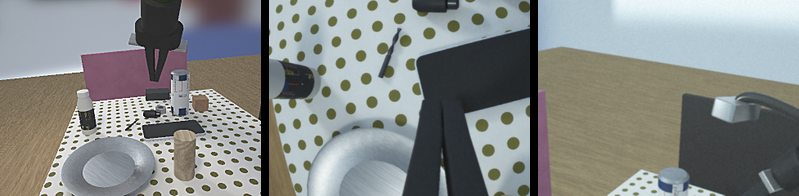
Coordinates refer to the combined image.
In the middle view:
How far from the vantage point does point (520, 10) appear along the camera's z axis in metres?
0.26

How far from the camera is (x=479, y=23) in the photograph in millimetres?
272

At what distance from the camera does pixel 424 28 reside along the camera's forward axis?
0.29 metres

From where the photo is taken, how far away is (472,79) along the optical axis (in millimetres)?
266

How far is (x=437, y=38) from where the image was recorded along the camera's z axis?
28.5cm

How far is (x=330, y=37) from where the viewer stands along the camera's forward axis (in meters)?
0.32

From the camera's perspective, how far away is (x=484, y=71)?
26.3 centimetres

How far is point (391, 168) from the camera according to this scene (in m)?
0.29

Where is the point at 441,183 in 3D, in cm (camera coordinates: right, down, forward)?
(4.4, 9.2, 26.6)

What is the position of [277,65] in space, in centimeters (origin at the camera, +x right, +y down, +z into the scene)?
(-12.6, -3.2, 24.8)

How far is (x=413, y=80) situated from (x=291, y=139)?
0.19 metres
